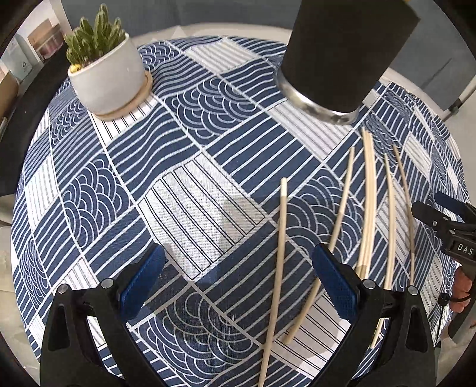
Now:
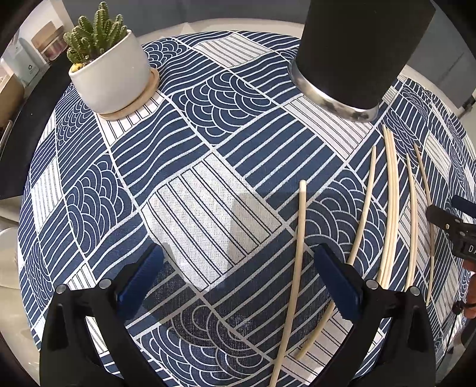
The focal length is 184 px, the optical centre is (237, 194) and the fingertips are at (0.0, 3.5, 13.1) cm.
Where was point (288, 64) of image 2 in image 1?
[273, 70]
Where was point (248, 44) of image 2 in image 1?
[237, 50]
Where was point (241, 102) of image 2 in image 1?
[228, 107]
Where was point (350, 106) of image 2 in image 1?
[331, 110]
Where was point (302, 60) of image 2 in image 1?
[287, 67]
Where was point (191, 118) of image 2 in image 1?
[182, 121]
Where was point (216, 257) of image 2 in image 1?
[207, 247]
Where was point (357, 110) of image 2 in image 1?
[337, 114]
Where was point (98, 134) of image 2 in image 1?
[93, 134]
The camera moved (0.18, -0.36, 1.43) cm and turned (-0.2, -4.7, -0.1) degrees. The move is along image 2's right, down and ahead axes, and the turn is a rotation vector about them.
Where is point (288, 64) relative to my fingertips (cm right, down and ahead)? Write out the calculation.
In image 1: (273, 70)
Lens distortion: too large to triangulate
Depth ≈ 17.0 cm
Right of the camera ≈ 6.0 cm
Down from the camera ≈ -15.2 cm
From the fingertips = (right, down, depth) - fingertips = (6.0, -15.2, 17.0) - (0.0, 3.5, 13.1) = (6.0, -18.7, 3.9) cm
Would the fingertips close on that exact spot? no
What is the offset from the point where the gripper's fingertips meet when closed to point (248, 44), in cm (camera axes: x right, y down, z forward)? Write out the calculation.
In image 1: (237, 50)
Lens distortion: too large to triangulate
Depth ≈ 18.2 cm
Right of the camera ≈ 1.5 cm
Down from the camera ≈ -19.7 cm
From the fingertips = (right, down, depth) - fingertips = (1.5, -19.7, 18.2) - (0.0, 3.5, 13.1) = (1.5, -23.2, 5.1) cm
Would the fingertips close on that exact spot? no
